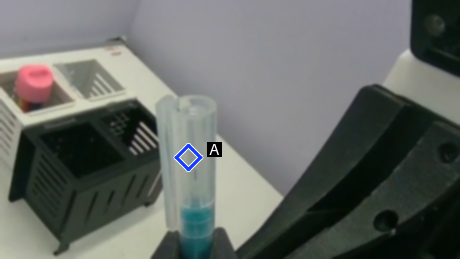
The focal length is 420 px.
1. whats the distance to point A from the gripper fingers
Roughly 2.1 in
